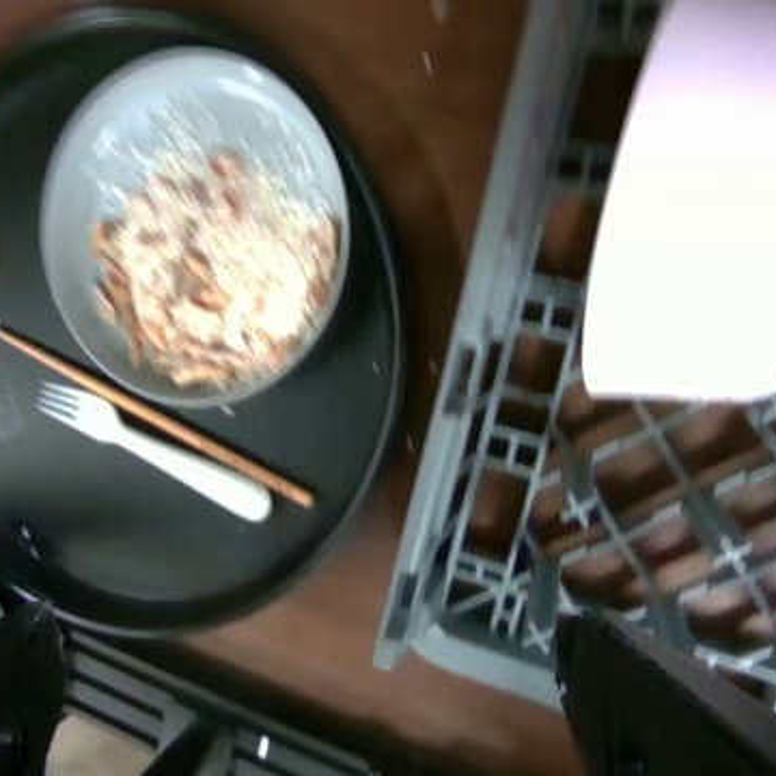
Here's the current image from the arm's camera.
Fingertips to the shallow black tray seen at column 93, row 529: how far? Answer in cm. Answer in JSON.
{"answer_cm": 38.4}
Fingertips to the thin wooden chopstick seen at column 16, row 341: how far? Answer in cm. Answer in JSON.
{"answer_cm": 40.8}
